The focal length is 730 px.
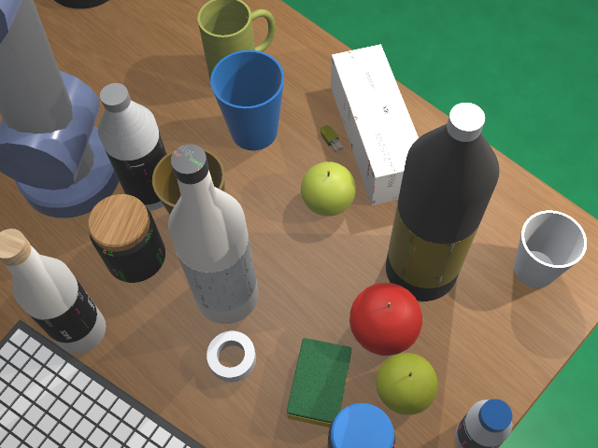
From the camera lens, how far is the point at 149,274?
0.889 meters

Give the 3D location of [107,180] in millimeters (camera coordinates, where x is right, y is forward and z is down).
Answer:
(-243, 931, -55)

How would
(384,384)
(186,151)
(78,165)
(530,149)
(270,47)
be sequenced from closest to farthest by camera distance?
(186,151) < (384,384) < (78,165) < (270,47) < (530,149)

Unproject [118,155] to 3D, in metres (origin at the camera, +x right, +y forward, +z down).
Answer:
(-0.206, 0.834, -0.078)

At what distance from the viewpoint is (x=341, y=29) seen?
1874 millimetres

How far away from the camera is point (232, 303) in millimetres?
820

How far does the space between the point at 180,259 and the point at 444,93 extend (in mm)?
1181

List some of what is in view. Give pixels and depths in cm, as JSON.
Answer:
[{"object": "bottle", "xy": [131, 143], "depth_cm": 82.0}, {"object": "plug", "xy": [331, 138], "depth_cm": 97.8}, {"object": "mug", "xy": [230, 22], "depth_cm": 100.1}]

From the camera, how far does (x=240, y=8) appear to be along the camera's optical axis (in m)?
0.969

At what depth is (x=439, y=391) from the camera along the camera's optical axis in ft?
2.715

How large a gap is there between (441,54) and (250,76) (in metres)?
0.995

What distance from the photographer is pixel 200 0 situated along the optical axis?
1116 mm

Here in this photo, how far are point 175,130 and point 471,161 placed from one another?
485 millimetres

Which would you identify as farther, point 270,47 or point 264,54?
point 270,47

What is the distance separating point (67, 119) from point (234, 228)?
0.898 ft

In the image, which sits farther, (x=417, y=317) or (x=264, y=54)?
(x=264, y=54)

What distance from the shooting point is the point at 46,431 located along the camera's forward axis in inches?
31.48

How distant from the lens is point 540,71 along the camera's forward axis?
179.6cm
